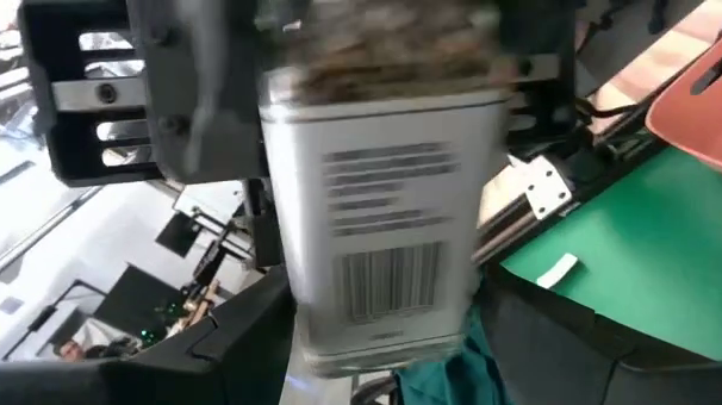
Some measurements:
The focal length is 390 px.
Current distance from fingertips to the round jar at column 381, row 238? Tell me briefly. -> The separation between the fingertips and the round jar at column 381, row 238 measures 32 millimetres.
